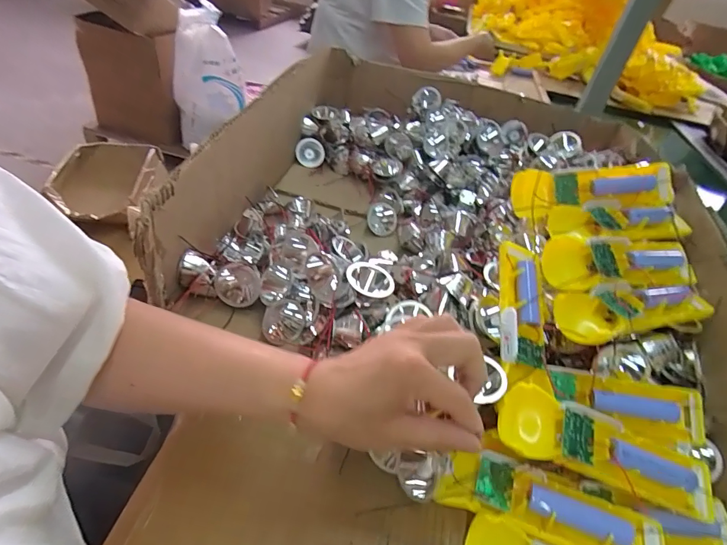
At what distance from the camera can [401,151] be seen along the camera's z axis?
63.1 centimetres

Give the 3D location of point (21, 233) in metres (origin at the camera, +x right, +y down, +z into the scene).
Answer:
(-0.186, -0.021, 0.227)

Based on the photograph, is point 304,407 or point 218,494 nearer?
point 304,407

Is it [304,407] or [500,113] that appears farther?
[500,113]

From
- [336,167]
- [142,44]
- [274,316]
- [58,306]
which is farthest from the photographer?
[142,44]

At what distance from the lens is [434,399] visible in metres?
0.24

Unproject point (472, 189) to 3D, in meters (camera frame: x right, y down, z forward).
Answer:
(0.157, -0.119, 0.599)

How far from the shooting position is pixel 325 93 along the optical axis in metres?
0.72

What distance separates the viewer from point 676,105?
1030 mm

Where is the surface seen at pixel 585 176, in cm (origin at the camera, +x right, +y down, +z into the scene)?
(22.7, -9.8, 42.6)

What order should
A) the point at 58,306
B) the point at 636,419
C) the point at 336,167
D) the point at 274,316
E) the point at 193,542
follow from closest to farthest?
1. the point at 58,306
2. the point at 193,542
3. the point at 636,419
4. the point at 274,316
5. the point at 336,167

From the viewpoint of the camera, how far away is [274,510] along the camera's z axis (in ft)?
1.00

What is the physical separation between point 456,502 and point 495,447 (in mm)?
50

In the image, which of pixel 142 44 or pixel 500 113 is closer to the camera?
pixel 500 113

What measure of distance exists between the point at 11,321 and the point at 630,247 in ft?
1.48

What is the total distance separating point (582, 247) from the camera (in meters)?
0.37

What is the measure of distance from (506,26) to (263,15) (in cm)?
152.4

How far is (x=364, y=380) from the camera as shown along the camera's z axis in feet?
0.81

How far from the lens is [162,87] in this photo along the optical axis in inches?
55.02

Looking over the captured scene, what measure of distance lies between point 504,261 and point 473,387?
0.523 feet

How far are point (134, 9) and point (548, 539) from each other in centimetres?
139.5

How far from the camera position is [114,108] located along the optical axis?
145.3 centimetres

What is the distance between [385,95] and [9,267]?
57.9 centimetres
